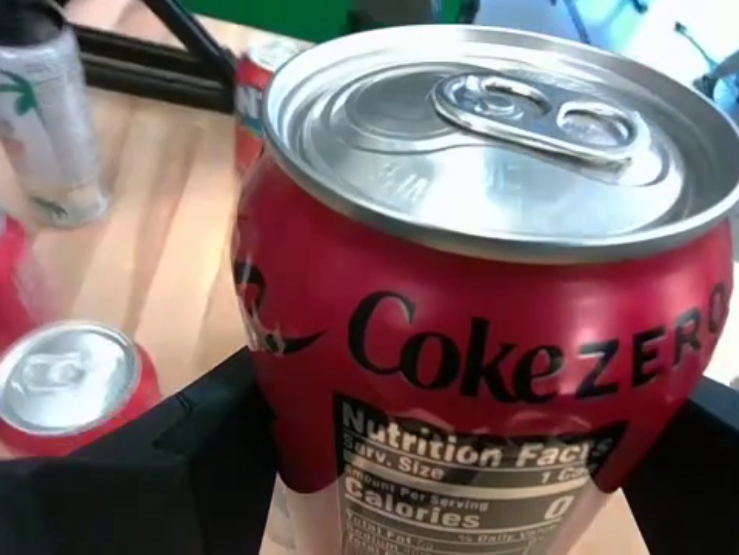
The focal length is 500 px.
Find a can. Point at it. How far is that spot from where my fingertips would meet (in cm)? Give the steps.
Where the fingertips would meet: pixel (455, 358), depth ≈ 10.9 cm
Can: pixel (494, 309), depth ≈ 5.6 cm
Ahead = object depth - fingertip depth = 5.6 - 10.9 = -5.3 cm
Right of the fingertips ≈ -0.1 cm
Down from the fingertips ≈ -1.4 cm
Total distance = sqrt(ahead^2 + right^2 + down^2) = sqrt((-5.3)^2 + (-0.1)^2 + (-1.4)^2) = 5.5 cm
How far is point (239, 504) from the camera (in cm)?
7.5
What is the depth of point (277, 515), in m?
0.30
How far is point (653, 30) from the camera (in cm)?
353.7
